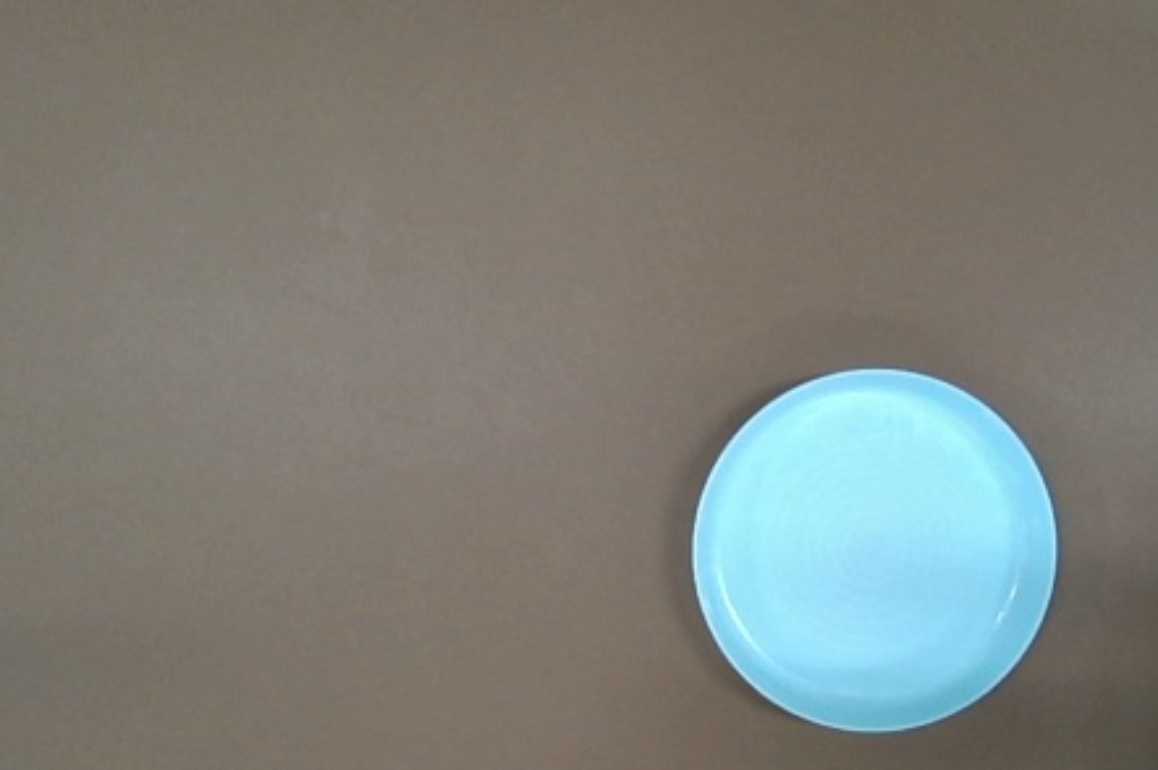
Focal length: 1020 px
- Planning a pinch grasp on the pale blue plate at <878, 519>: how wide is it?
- Looks like 18.5 cm.
